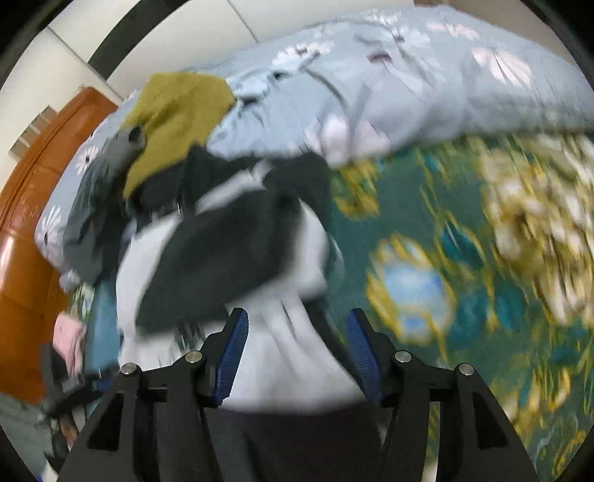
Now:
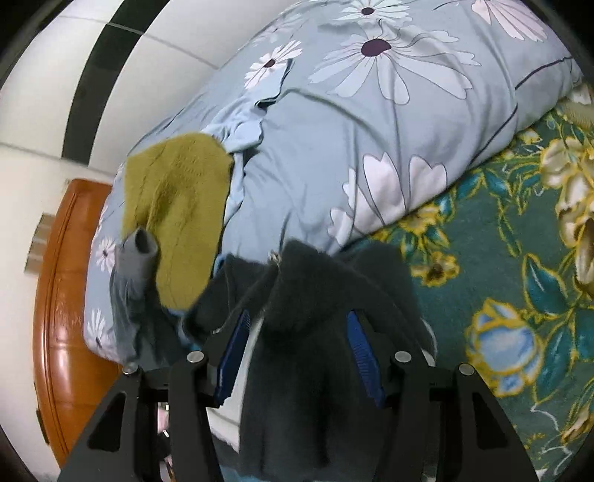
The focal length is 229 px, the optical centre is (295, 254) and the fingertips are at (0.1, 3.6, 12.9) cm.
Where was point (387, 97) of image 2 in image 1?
[367, 86]
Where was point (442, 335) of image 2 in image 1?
[350, 260]
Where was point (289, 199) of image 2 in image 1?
[263, 133]
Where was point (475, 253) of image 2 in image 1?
[397, 205]
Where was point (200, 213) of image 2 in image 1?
[191, 132]
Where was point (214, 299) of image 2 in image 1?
[164, 184]
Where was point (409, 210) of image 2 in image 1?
[352, 161]
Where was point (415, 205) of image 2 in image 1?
[358, 159]
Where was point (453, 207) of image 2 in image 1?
[389, 171]
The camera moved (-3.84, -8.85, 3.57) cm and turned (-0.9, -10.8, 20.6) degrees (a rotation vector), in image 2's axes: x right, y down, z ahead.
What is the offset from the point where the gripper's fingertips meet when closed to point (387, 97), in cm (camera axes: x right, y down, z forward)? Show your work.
In image 1: (367, 86)
Lens distortion: too large to triangulate
Estimated depth ≈ 15.8 cm
Right of the camera ≈ 8.3 cm
Down from the camera ≈ -14.2 cm
From the fingertips = (right, down, depth) − fingertips = (8.3, -14.2, 15.8) − (0.1, 3.6, 12.9) = (8.2, -17.8, 2.9) cm
Between the fingers? no
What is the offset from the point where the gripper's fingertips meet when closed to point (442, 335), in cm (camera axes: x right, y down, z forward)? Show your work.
In image 1: (350, 260)
Lens distortion: too large to triangulate
Estimated depth ≈ 15.2 cm
Right of the camera ≈ 12.2 cm
Down from the camera ≈ 6.7 cm
From the fingertips = (right, down, depth) − fingertips = (12.2, 6.7, 15.2) − (0.1, 3.6, 12.9) = (12.1, 3.1, 2.3) cm
Between the fingers? no
